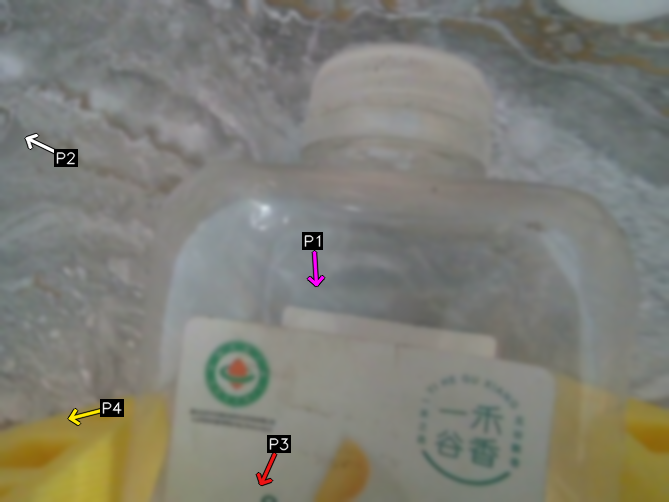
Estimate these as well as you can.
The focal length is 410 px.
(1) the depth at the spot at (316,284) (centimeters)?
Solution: 12.3 centimeters
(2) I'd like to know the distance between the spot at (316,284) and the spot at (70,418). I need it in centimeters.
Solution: 6.8 centimeters
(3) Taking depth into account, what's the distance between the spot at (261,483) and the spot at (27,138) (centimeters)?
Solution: 16.0 centimeters
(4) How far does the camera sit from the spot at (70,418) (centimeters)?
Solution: 7.7 centimeters
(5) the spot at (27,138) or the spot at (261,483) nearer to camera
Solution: The spot at (261,483)
